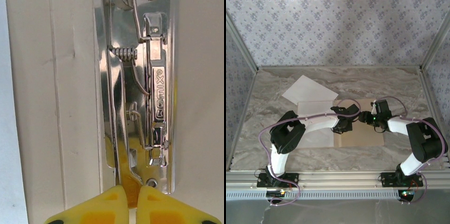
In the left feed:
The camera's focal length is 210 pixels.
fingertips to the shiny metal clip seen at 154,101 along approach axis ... 1.5 centimeters.
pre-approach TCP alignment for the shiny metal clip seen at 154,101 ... Right by 0.9 centimeters and up by 4.2 centimeters.
